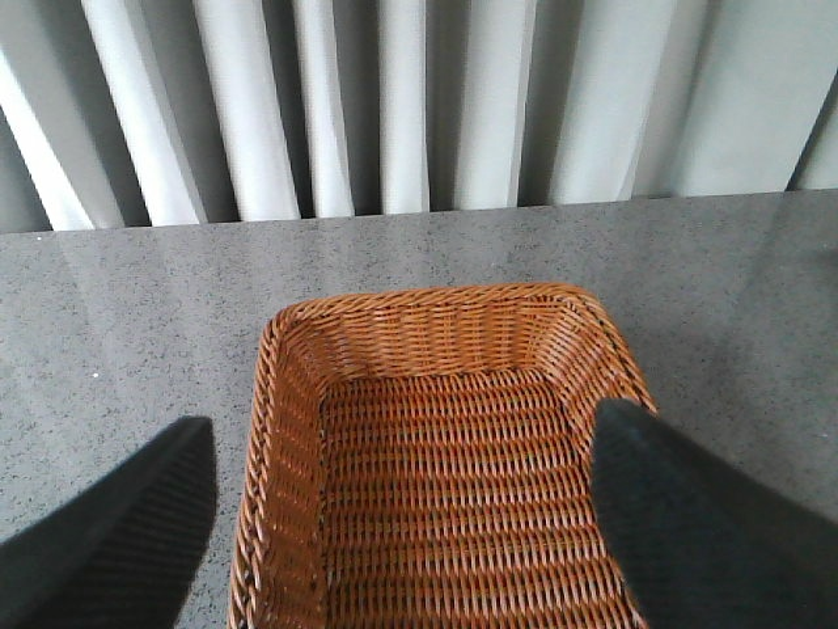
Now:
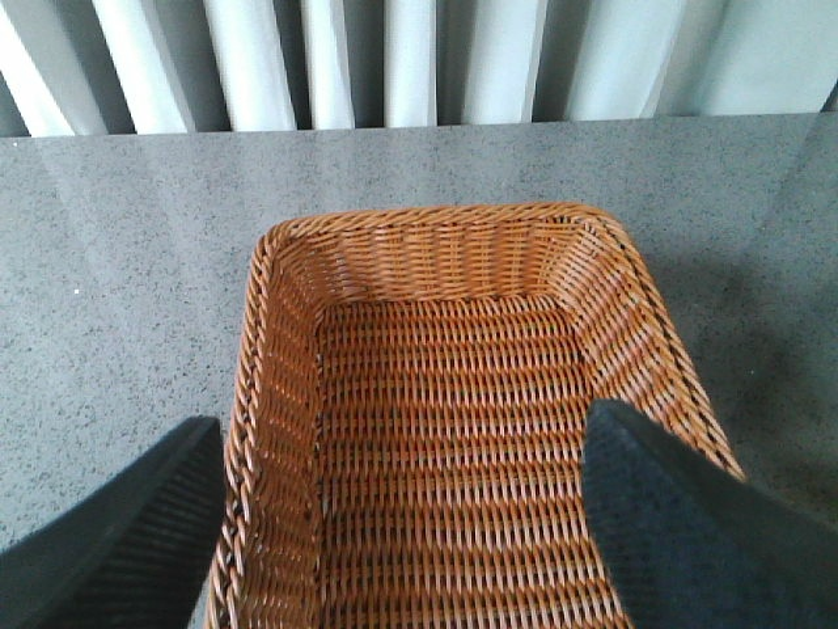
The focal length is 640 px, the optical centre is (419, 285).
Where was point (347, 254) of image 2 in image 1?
[348, 334]
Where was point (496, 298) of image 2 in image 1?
[488, 372]
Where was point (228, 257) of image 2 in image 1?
[237, 339]
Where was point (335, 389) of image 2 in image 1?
[338, 463]
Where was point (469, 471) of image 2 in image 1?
[465, 540]
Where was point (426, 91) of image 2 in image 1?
[419, 181]
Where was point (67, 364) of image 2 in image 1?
[86, 445]
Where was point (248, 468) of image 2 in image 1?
[258, 539]
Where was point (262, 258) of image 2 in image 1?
[270, 340]
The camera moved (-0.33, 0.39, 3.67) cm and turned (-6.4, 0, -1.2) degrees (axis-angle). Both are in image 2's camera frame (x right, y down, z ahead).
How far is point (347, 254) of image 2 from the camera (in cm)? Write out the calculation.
Same point in image 1: (348, 334)
Lens distortion: small
With the camera's turn undone = (348, 334) rotated by (6.4, 0, 1.2) degrees = (348, 261)
Parallax in y = 261 - 254 = 7 px, too small to triangulate
Depth by eye ≈ 43.9 cm
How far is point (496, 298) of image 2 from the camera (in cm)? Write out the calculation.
Same point in image 1: (488, 372)
Lens distortion: small
With the camera's turn undone = (488, 372) rotated by (6.4, 0, 1.2) degrees = (486, 301)
Parallax in x = 486 - 496 = -10 px
Pixels from centre = 486 - 419 = 67 px
Depth = (focal length × move right - pixels from centre × move ahead) / parallax = (640 × (-0.33) - 67 × 3.67) / (-10) = (-211.2 - 245.89) / (-10) = -457.09 / (-10) = 45.7 cm
